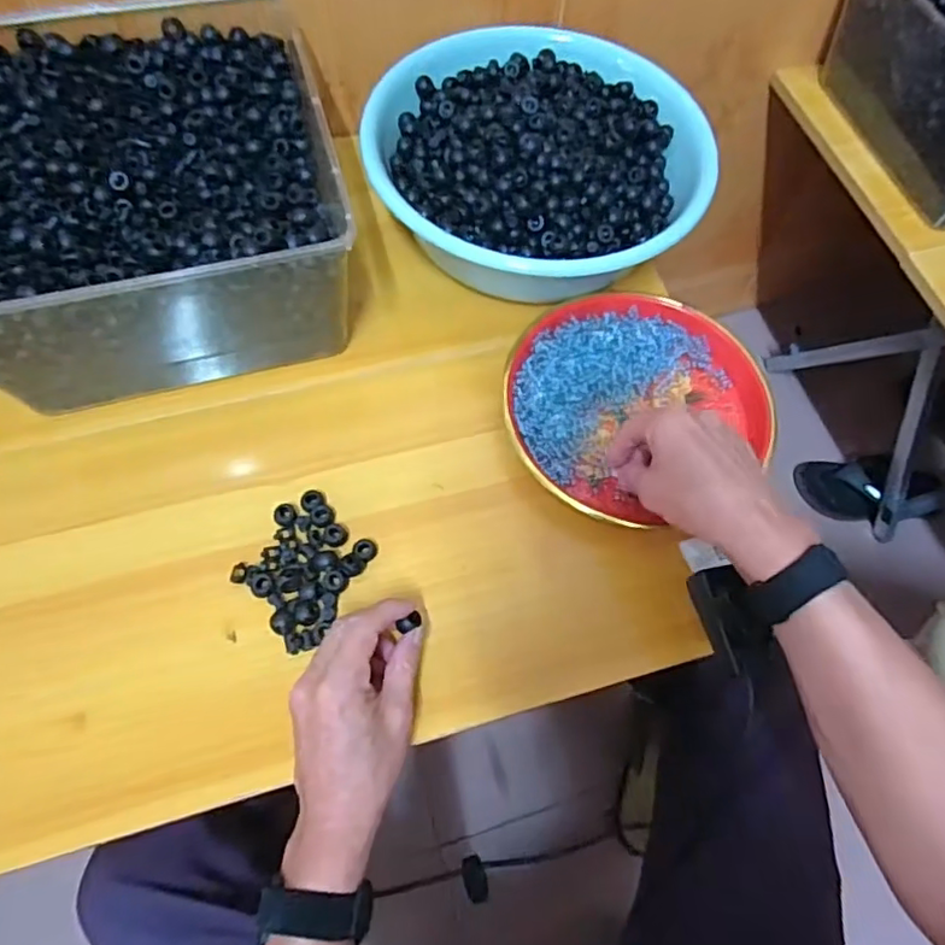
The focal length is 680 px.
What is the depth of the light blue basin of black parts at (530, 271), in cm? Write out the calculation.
Edge pixels: (362, 163), (720, 163)
Actual size ≈ 32.4 cm
Size in the image = 720 − 362 = 358 px
Distance = focal length × actual size ÷ size in the image = 680 × 32.4 ÷ 358 = 61.5 cm
